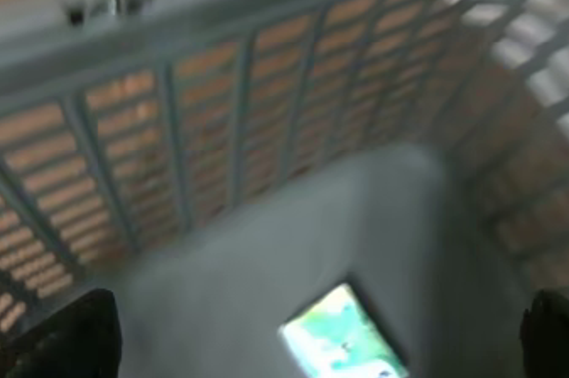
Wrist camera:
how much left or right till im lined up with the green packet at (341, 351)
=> Close to 0.017 metres to the right.
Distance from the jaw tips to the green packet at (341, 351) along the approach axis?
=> 0.204 metres along the approach axis.
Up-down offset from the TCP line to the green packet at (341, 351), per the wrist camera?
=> Estimate: 0.234 metres down.
